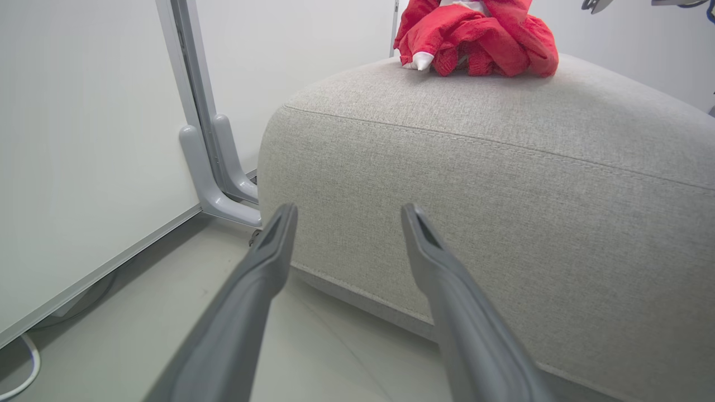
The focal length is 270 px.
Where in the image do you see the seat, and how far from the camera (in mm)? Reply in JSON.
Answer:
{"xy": [446, 167], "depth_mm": 244}

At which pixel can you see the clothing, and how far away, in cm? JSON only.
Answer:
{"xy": [474, 38], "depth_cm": 28.8}

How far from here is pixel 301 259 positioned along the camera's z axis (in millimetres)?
377

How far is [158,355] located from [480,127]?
524 millimetres

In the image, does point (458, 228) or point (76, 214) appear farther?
point (76, 214)

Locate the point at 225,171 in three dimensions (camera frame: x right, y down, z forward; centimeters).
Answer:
(-30.0, -4.6, 61.6)

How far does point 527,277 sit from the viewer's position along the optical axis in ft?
0.780

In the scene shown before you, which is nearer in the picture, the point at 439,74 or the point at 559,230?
the point at 559,230

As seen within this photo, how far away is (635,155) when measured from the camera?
0.663ft

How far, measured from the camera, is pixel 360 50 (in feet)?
3.594

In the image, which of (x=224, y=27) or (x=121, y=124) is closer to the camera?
(x=121, y=124)

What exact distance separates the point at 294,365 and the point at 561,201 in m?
0.395

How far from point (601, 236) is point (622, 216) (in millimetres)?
20

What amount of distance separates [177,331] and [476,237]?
46.8 cm

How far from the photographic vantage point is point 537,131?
0.755 ft

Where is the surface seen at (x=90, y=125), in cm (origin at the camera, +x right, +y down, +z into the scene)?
(-38.0, -9.5, 36.9)

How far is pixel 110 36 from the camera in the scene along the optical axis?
1.187ft

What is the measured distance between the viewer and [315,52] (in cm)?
82.3

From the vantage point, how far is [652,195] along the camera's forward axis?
19.0 centimetres
